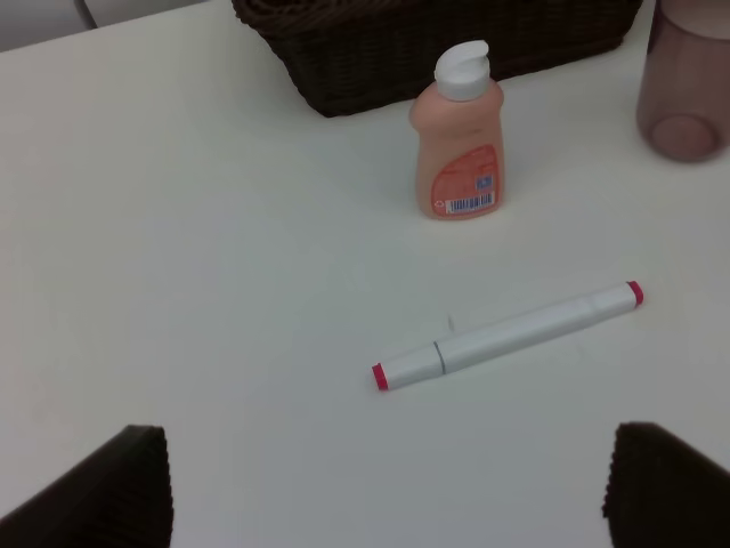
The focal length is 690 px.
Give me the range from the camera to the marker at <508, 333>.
15.1in
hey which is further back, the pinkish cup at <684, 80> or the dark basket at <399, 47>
the dark basket
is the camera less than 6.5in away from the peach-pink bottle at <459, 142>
no
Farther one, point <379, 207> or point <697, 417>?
point <379, 207>
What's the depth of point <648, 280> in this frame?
16.0in
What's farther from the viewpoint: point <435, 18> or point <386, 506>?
point <435, 18>
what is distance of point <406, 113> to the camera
19.9in
